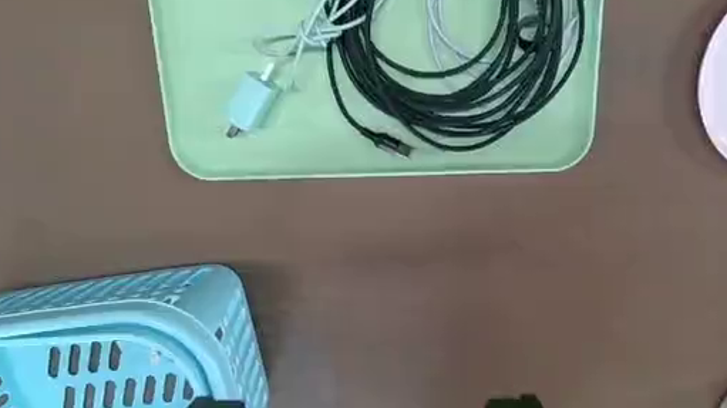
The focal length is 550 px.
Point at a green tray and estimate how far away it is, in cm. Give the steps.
Pixel: (202, 30)
Edges: (152, 34), (601, 34)
Apparent span = 601 − 152 = 449 px
Actual span ≈ 38.2 cm
Distance from the camera = focal length × actual span / apparent span = 550 × 38.2 / 449 = 46.8 cm
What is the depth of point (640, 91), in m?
0.488
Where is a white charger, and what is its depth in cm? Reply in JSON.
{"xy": [253, 104], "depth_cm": 48.2}
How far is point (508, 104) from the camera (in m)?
0.475
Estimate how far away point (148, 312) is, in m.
0.360
